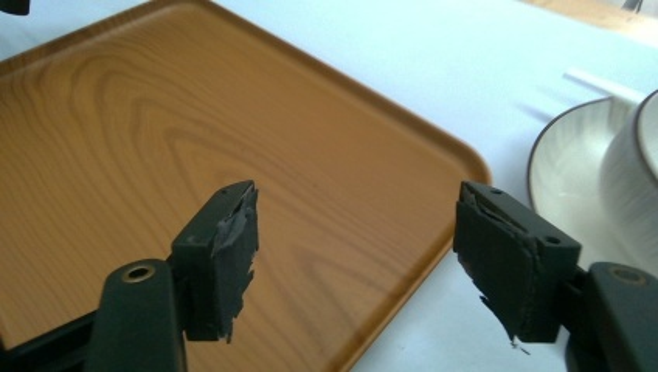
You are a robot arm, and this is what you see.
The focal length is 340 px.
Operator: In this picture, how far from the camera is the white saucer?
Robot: 20.9 cm
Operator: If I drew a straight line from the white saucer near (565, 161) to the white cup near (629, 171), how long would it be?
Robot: 7.4 cm
